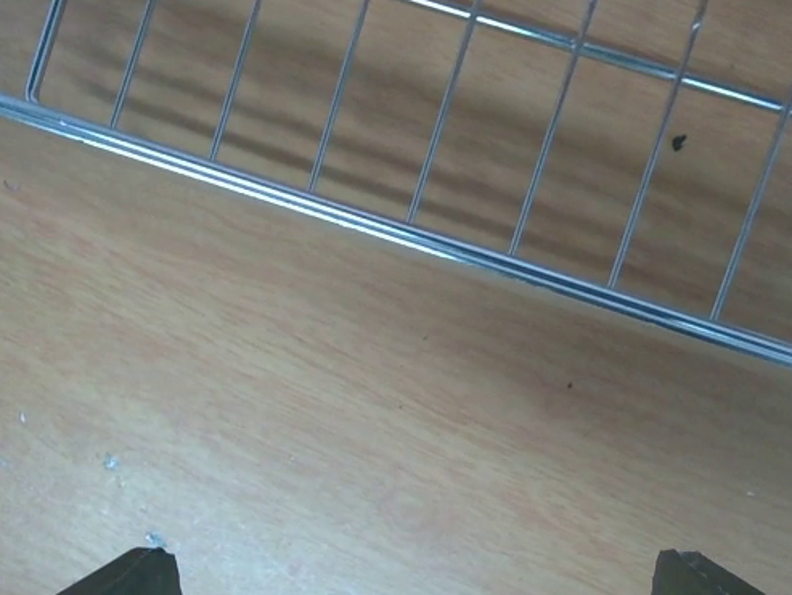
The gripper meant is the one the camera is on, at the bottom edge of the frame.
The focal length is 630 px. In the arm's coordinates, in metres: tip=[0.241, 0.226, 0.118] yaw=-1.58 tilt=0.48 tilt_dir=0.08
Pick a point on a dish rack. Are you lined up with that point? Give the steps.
Dish rack: at (704, 325)
Where the gripper would land: (433, 478)
Offset right in the picture ≈ 0.085 m
Offset up in the picture ≈ 0.049 m
Picture right, in the arm's axes = (cos(yaw), sin(yaw)) = (cos(-1.58), sin(-1.58)) = (-0.009, -1.000)
Picture up, in the arm's axes = (-sin(yaw), cos(yaw)) = (1.000, -0.009)
Move = offset right * picture right + offset up * picture up = 0.085 * (-0.009, -1.000) + 0.049 * (1.000, -0.009) = (0.048, -0.085) m
New position = tip + move = (0.241, 0.226) + (0.048, -0.085) = (0.289, 0.141) m
Distance to move = sqrt(0.048^2 + (-0.085)^2) = 0.098 m
Lined up (within 0.02 m)? 0.098 >= 0.02, so no
